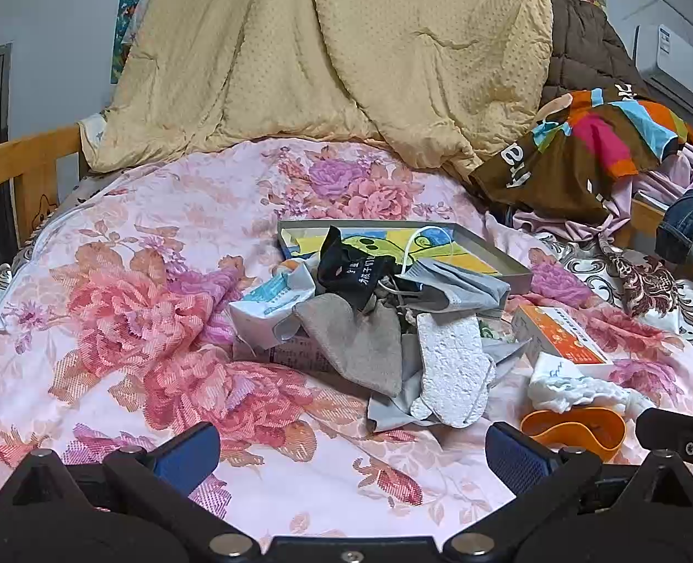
### Range to the spot at pixel (615, 289)?
[1] 155 mm [2] 293 mm [3] 1046 mm [4] 553 mm
4

### Depth to the spot at pixel (518, 195), please.
[1] 796 mm [2] 489 mm [3] 300 mm
1

### Range to the spot at pixel (456, 286)?
[1] 224 mm [2] 354 mm
2

### Tell me how far into the scene the spot at pixel (654, 419) sits, measured from the camera.
[1] 73 mm [2] 40 mm [3] 133 mm [4] 22 mm
3

### How much distance separates the camera from the spot at pixel (215, 226)?
[1] 1153 mm [2] 280 mm [3] 568 mm
3

### Where along the depth axis is the spot at pixel (302, 57), counting from the camera?
[1] 396 mm [2] 620 mm [3] 1518 mm [4] 970 mm
4

### How far into the scene is the spot at pixel (386, 518), counting from the camera?
[1] 206 mm [2] 900 mm [3] 431 mm
1

### Tell me how far it is between the spot at pixel (615, 289) and the spot at pixel (302, 57).
[1] 3938 mm [2] 8220 mm [3] 1886 mm [4] 904 mm
4

